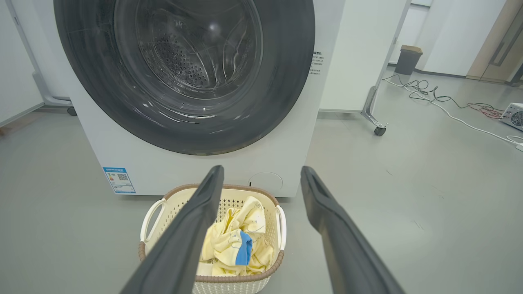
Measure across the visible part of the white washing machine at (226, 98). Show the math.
Physical size ≈ 57.2 cm
Endpoints: (70, 98), (320, 98)
Apparent size = 320 − 70 = 250 px
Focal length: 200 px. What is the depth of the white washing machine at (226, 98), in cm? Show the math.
Distance from the camera = focal length × physical size / apparent size = 200 × 57.2 / 250 = 45.8 cm
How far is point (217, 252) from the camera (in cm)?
45.6
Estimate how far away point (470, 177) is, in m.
0.873
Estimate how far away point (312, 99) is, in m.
0.474
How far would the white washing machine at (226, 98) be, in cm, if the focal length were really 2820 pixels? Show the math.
Distance from the camera = focal length × physical size / apparent size = 2820 × 57.2 / 250 = 645.2 cm
